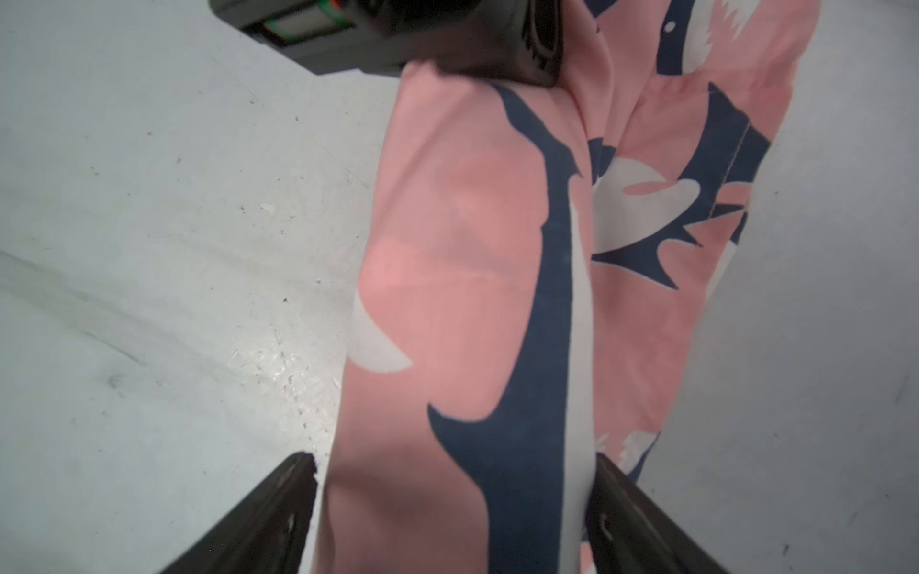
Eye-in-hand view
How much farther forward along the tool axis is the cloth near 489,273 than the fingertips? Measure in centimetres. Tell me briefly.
1.0 centimeters along the approach axis.
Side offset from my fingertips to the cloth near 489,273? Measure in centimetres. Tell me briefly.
0.9 centimeters to the right or so.
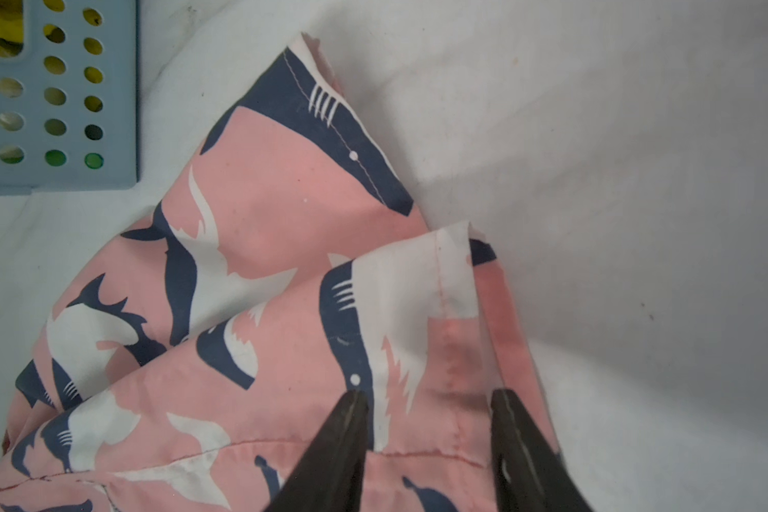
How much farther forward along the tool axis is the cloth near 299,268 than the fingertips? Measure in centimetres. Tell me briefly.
5.6 centimeters along the approach axis.
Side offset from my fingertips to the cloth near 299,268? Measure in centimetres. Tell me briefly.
5.7 centimeters to the left or so.
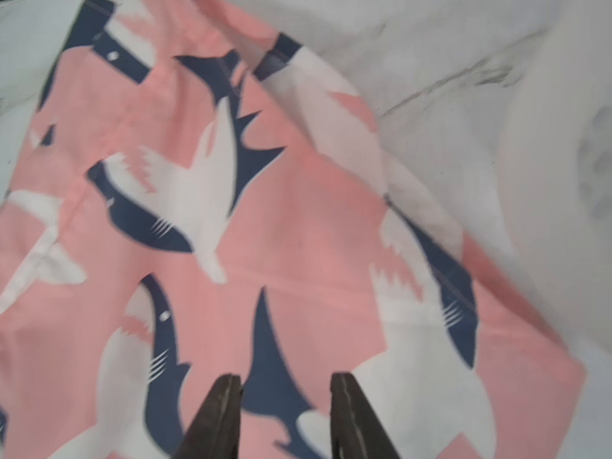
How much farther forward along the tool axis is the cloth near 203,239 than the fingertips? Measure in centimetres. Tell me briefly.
9.3 centimeters along the approach axis.
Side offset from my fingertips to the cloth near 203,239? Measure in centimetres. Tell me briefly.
4.7 centimeters to the left or so.
